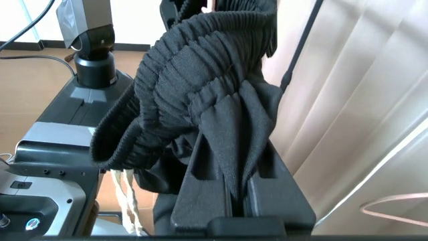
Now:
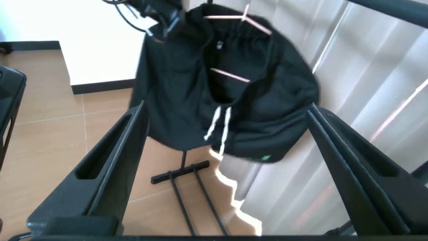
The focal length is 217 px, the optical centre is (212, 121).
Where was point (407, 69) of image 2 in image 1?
out of view
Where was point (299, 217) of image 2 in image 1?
out of view
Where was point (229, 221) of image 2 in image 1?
out of view
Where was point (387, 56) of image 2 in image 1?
out of view
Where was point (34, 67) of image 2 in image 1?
[127, 66]
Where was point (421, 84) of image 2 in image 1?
out of view
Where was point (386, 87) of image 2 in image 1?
out of view
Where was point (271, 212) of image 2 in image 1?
out of view
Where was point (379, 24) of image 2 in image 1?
out of view
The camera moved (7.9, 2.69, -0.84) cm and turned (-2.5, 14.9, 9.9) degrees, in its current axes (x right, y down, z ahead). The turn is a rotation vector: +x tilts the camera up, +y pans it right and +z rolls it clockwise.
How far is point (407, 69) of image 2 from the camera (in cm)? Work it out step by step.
Match in image 1: out of view, so can't triangulate
Estimated depth: about 49.2 cm
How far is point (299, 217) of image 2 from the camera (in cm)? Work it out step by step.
Match in image 1: out of view, so can't triangulate
Estimated depth: about 95.3 cm
